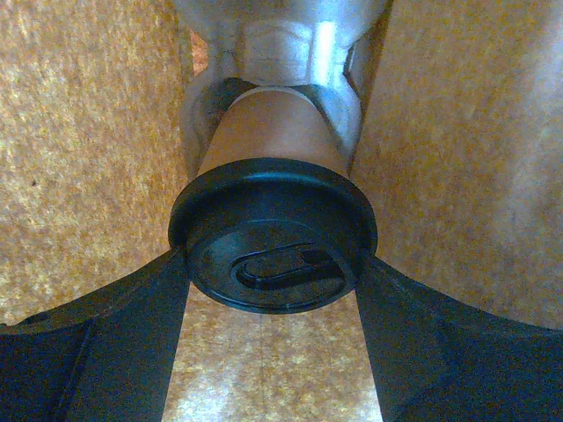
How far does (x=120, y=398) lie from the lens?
29mm

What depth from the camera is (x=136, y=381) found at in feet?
0.098

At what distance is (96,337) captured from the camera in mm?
32

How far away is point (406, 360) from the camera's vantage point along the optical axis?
0.101 ft

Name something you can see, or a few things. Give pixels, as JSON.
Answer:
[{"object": "paper bag", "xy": [79, 131]}, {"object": "takeout coffee", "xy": [272, 237]}]
